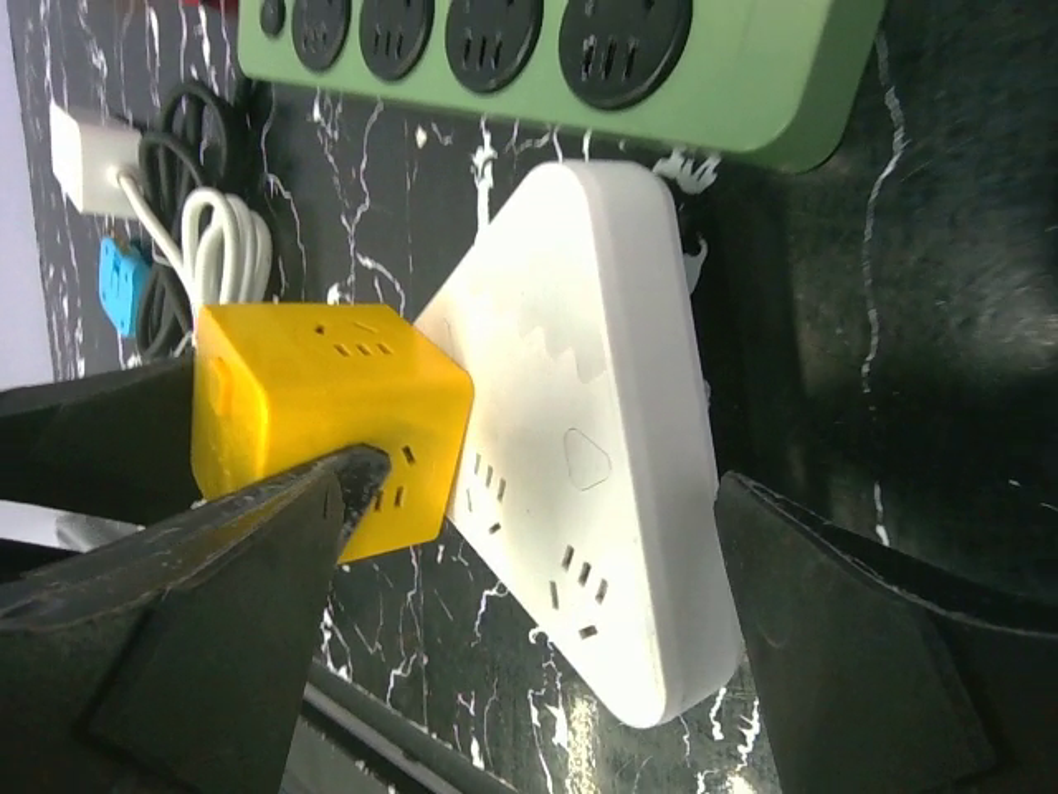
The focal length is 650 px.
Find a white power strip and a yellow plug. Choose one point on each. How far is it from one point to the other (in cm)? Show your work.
White power strip: at (586, 488), depth ≈ 15.2 cm
Yellow plug: at (300, 381), depth ≈ 15.6 cm
Difference across the image ≈ 7.3 cm
Depth difference = 15.6 − 15.2 = 0.4 cm
Total distance = √(difference across the image² + depth difference²) = √(7.3² + 0.4²) = 7.3 cm
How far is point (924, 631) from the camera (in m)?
0.07
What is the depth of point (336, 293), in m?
0.30
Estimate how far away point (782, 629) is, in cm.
10.9
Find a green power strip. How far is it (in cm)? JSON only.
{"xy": [744, 78], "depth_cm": 13.5}
